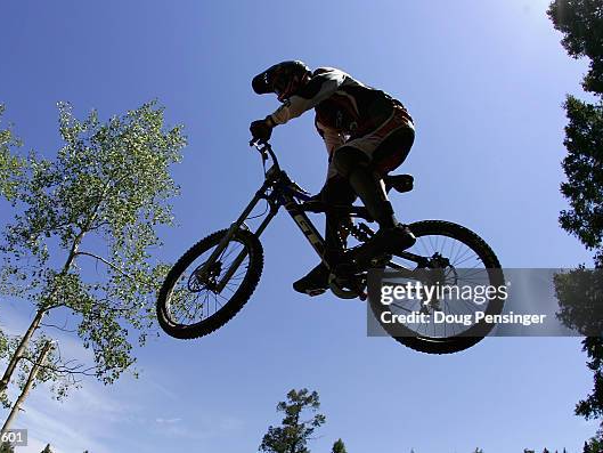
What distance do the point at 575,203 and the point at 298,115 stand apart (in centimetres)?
1332

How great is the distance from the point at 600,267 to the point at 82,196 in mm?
16683

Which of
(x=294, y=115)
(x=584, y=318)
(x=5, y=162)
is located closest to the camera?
(x=294, y=115)

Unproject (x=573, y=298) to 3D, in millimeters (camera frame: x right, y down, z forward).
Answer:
(7355, 1938, 14029)

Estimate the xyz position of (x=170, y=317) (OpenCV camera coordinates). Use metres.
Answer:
(-1.44, 1.01, 5.76)

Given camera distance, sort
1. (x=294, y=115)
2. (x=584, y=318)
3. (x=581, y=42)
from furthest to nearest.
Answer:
(x=581, y=42) > (x=584, y=318) > (x=294, y=115)

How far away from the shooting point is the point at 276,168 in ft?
18.6

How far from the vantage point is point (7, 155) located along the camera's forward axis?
67.4 feet

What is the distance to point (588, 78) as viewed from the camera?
16184 mm

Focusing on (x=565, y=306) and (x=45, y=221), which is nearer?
(x=565, y=306)

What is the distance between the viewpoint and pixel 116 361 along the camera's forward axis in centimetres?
1727

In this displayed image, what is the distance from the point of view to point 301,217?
209 inches

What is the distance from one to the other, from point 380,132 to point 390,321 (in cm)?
179

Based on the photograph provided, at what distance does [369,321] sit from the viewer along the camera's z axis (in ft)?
16.4

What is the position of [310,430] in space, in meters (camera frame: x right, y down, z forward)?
(0.73, 16.13, 41.22)

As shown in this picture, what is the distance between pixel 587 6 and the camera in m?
16.3

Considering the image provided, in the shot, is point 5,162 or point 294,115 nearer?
point 294,115

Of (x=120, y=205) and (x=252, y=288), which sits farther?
(x=120, y=205)

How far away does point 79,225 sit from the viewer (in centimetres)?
1853

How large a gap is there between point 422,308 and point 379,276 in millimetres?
529

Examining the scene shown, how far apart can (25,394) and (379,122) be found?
16.2m

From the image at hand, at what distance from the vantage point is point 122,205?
19.1 metres

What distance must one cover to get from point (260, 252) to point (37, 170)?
639 inches
